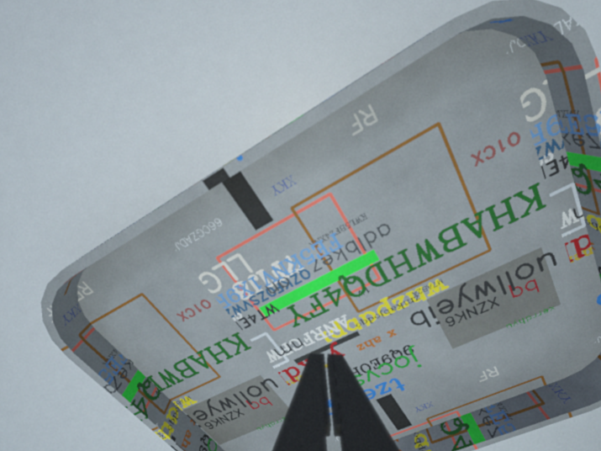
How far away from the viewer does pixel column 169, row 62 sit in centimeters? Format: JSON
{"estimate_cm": 14.0}
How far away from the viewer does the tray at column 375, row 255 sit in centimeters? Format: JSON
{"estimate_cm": 17.3}
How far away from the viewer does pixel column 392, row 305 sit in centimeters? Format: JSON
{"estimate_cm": 18.6}
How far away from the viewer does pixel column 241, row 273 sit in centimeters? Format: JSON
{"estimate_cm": 17.9}
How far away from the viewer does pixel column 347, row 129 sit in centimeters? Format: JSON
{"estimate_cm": 14.8}
